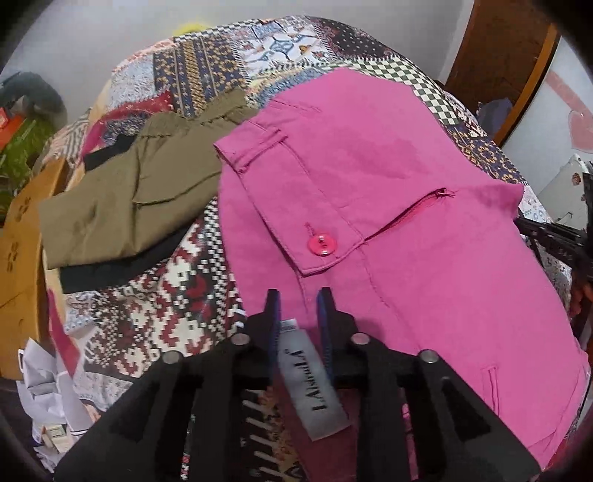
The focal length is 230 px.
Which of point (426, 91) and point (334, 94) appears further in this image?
point (426, 91)

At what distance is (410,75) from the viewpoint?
326mm

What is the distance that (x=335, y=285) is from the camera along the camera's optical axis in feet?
0.393

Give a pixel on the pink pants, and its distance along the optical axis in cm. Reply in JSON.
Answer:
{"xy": [371, 193], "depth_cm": 14.3}

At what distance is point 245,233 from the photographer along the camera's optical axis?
14.2cm

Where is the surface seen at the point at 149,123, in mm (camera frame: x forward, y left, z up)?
(243, 212, 164)

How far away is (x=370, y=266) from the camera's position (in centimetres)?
12.6

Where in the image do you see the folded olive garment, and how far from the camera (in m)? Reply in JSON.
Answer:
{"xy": [126, 208], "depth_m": 0.197}

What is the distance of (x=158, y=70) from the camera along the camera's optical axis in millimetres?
314

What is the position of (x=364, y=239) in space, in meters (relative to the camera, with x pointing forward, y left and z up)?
(0.130, -0.039, 0.000)

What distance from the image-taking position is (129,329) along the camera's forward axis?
0.576 feet

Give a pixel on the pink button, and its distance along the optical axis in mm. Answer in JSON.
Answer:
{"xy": [321, 243], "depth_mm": 126}

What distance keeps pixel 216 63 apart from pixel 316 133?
1.281 feet

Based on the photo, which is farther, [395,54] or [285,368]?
[395,54]

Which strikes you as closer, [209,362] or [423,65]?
[209,362]

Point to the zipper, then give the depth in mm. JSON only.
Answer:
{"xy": [419, 208], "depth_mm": 142}

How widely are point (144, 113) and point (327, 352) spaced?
0.457m

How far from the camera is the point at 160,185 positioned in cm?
20.6

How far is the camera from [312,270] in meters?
0.121

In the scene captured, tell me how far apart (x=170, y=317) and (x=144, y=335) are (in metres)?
0.091

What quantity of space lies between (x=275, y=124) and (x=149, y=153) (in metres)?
0.178

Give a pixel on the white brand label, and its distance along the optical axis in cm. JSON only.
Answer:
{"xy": [313, 386], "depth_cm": 8.2}
